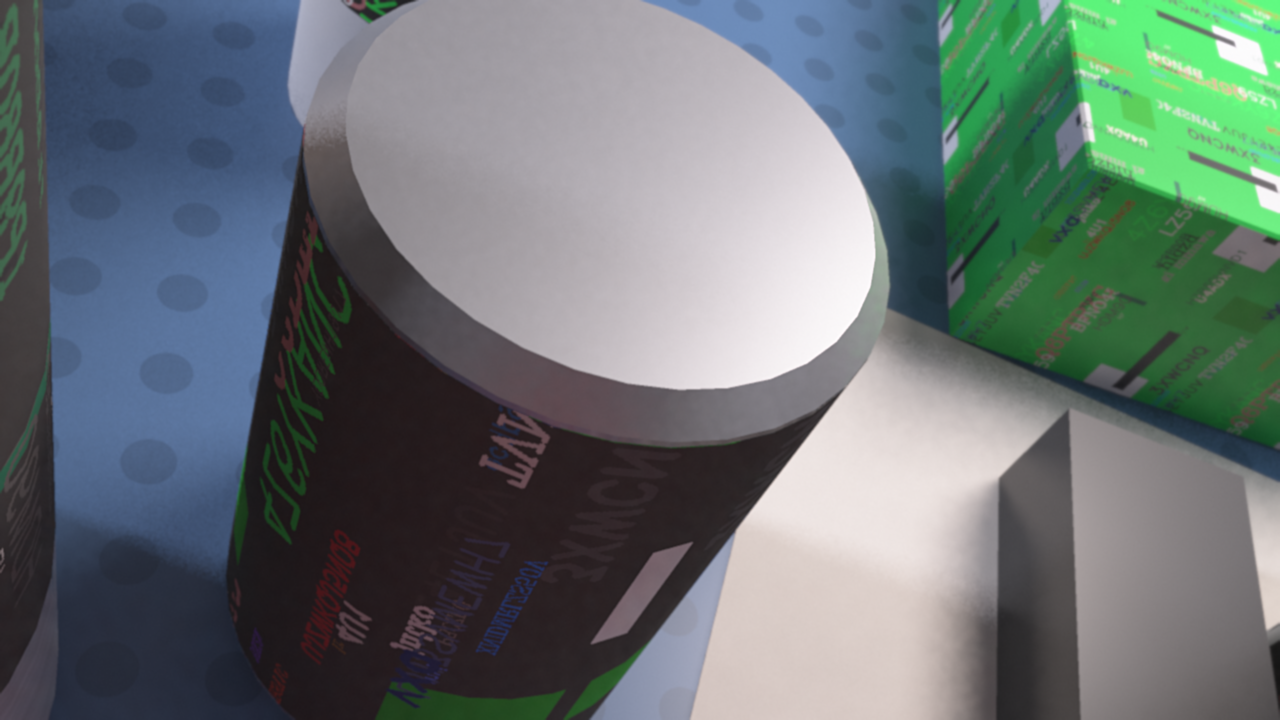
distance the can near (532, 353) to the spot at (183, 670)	11.4 cm
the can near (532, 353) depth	13.2 cm
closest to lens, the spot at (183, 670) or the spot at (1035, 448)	The spot at (183, 670)
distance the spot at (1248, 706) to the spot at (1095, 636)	3.3 cm
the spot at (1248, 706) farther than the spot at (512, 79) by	8.7 cm
